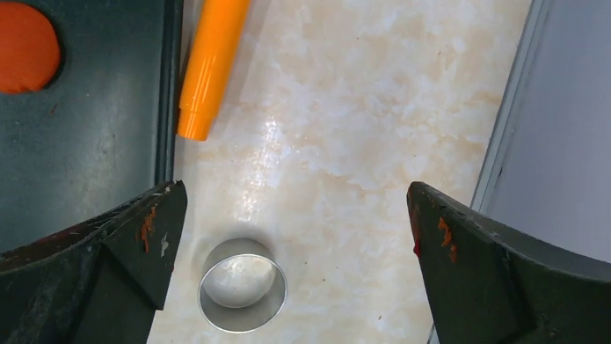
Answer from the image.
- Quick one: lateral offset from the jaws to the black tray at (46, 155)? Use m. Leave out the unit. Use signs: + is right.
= -0.192
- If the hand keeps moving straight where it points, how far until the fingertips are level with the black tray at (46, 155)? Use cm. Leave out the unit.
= 9.3
